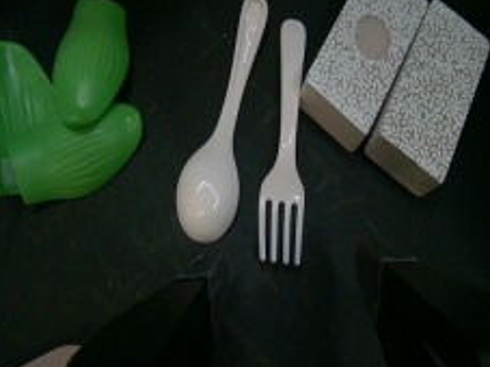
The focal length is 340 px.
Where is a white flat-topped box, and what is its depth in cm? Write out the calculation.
Position in the image: (352, 74)
Edge pixels: (329, 36), (398, 70)
Span in pixels = sqrt((398 - 329)^2 + (70 - 36)^2) = 77 px
Physical span ≈ 3.9 cm
Distance from the camera = focal length * physical span / span in pixels = 340 * 3.9 / 77 = 17.2 cm
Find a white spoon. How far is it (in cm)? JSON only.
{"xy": [208, 193], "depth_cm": 16.9}
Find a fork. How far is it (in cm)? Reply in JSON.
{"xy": [283, 188], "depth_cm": 17.8}
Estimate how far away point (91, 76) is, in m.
0.163
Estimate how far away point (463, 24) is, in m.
0.189
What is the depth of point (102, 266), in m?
0.169
